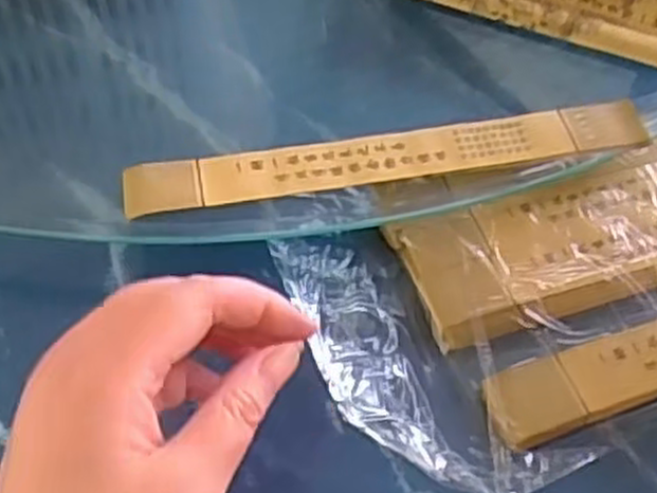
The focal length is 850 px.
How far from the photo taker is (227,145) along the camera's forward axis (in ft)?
1.524

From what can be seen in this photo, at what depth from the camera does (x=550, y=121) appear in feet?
1.416

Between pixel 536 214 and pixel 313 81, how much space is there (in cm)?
15.7

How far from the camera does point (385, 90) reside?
0.493 m

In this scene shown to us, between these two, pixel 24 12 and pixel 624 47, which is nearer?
pixel 624 47

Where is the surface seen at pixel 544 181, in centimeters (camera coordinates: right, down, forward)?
(11.1, -3.3, 43.0)

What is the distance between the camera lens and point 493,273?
39.4cm

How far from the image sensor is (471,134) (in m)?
0.427

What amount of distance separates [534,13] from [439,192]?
132 mm

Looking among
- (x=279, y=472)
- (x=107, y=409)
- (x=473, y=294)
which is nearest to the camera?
(x=107, y=409)

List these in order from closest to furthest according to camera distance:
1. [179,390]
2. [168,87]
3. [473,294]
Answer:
[179,390], [473,294], [168,87]

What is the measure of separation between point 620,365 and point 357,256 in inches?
5.28

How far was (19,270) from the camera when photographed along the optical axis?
0.421 m

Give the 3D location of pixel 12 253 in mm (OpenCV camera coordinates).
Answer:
(-156, 3, 427)

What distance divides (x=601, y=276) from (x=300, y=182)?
0.150 meters

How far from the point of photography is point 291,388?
436 mm

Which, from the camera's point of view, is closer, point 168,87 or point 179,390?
point 179,390

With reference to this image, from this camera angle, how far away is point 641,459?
0.363m

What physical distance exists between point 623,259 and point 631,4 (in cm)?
16.4

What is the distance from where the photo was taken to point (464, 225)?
0.414 m

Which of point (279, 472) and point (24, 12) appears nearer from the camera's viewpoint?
point (279, 472)

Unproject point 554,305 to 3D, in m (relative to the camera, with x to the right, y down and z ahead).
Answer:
(0.105, 0.027, 0.387)

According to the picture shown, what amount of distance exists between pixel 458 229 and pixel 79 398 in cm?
21.6
